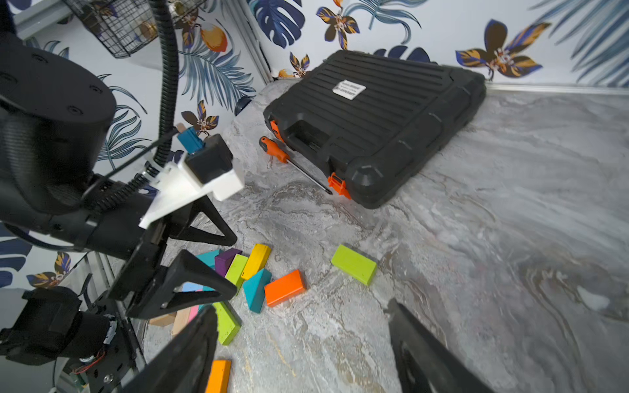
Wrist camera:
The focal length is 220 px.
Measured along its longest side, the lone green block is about 6.2 cm.
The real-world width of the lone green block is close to 3.5 cm.
